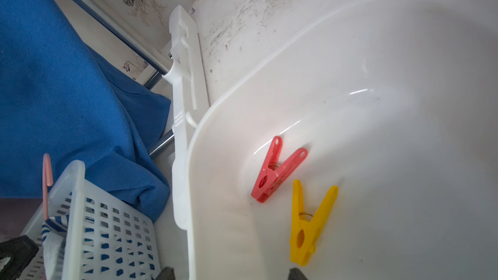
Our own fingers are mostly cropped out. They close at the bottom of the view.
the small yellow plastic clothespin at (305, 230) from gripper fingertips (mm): 67
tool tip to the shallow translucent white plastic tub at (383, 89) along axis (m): 0.085
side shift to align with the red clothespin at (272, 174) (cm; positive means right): +3.5
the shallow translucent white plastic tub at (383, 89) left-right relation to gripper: right
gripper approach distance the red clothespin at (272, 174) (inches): 3.2
